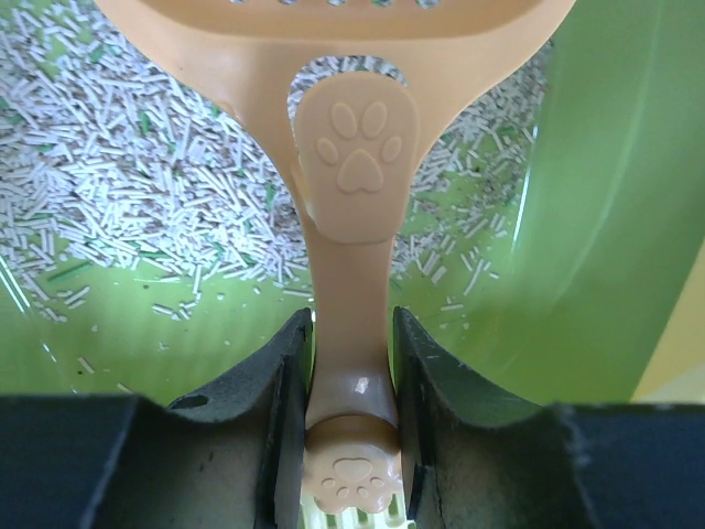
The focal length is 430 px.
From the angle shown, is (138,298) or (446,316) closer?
(138,298)

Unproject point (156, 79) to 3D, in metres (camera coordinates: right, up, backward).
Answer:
(-0.071, 0.065, -0.150)

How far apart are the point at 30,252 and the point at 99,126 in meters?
0.063

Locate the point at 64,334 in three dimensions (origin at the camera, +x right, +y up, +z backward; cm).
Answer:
(-13.4, -3.1, -19.5)

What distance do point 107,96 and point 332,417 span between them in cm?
13.2

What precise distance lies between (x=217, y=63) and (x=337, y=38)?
0.080ft

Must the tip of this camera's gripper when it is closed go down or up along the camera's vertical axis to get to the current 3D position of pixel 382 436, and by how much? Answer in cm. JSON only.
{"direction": "down", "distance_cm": 2.8}

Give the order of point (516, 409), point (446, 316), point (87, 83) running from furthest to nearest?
point (446, 316)
point (87, 83)
point (516, 409)

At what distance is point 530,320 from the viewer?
8.89 inches

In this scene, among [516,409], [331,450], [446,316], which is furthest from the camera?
[446,316]

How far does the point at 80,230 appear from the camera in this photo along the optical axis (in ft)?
0.567

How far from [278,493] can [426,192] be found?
0.144 meters

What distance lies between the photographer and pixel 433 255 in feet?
0.694

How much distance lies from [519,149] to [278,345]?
143 millimetres

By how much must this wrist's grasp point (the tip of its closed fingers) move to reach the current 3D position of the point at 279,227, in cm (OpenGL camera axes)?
(-3.2, 3.6, -3.5)

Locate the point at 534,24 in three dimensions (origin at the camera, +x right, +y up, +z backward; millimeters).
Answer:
(35, 48, -85)

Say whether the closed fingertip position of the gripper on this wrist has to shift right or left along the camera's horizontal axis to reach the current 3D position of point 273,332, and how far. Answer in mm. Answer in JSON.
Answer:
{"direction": "left", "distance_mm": 41}

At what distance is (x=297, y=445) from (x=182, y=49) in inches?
3.71

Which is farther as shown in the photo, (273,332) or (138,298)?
(273,332)

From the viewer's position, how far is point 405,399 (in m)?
0.116

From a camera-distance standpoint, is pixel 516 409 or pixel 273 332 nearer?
pixel 516 409

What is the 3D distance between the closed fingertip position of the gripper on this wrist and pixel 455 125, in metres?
0.094

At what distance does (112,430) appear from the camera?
3.2cm

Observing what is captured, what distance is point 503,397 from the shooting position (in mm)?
81

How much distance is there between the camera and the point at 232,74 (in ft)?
0.282

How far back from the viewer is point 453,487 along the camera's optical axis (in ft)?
0.216

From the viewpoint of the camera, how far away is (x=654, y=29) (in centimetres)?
14.0
